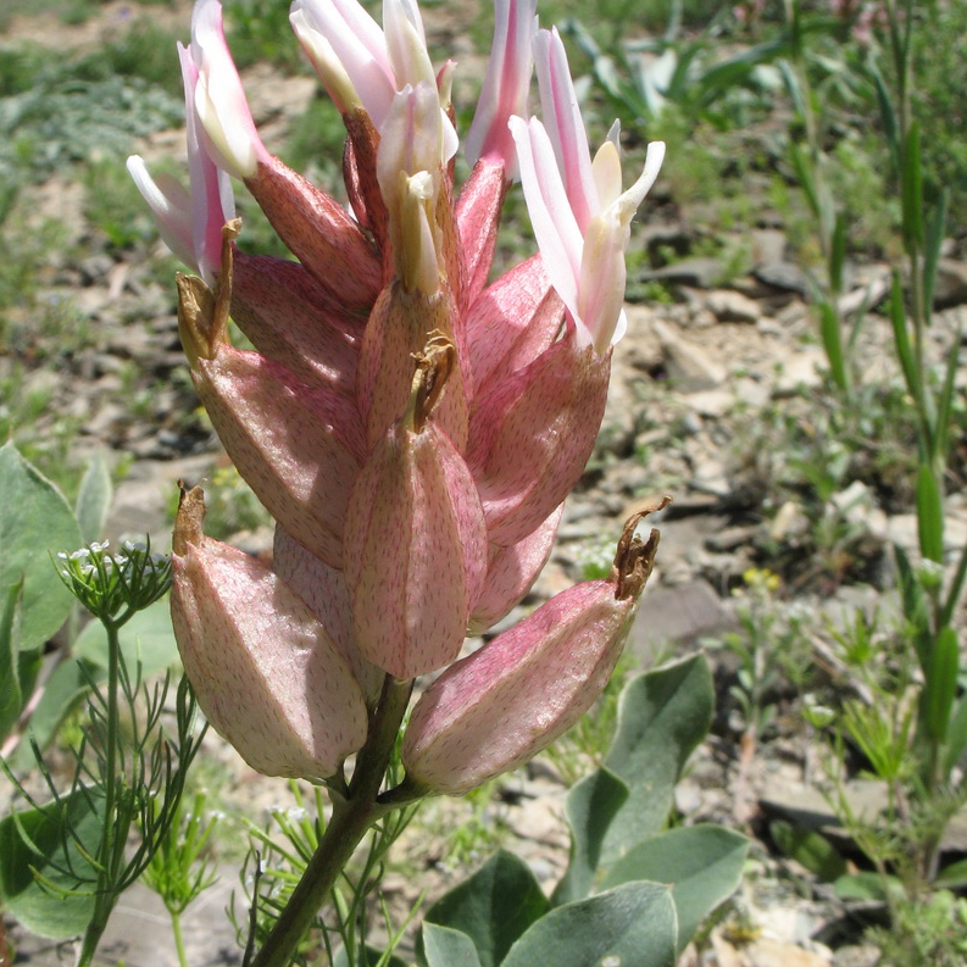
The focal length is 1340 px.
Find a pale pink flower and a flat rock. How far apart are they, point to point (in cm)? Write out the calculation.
Pale pink flower: at (578, 199), depth ~ 13.8 cm
Flat rock: at (676, 620), depth ~ 33.8 cm
Difference across the image ~ 8.6 cm
Depth difference = 33.8 - 13.8 = 20.0 cm
Total distance = sqrt(difference across the image**2 + depth difference**2) = sqrt(8.6**2 + 20.0**2) = 21.8 cm
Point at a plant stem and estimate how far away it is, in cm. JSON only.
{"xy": [99, 900], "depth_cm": 14.7}
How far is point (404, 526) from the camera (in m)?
0.124
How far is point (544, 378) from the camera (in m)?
0.133
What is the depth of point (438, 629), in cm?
12.7
